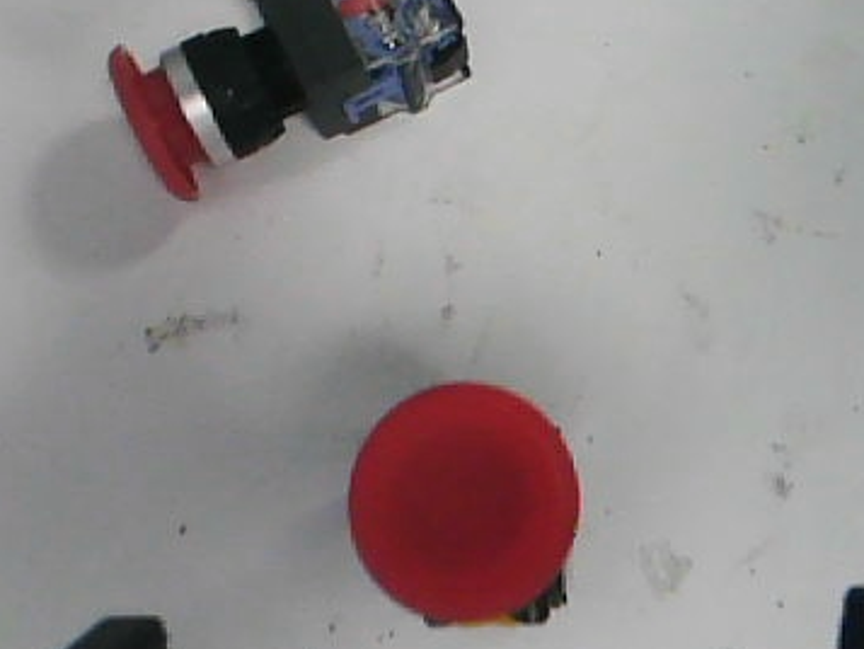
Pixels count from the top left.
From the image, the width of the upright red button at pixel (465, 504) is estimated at 4 cm.
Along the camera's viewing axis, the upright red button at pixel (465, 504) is 19 cm out.
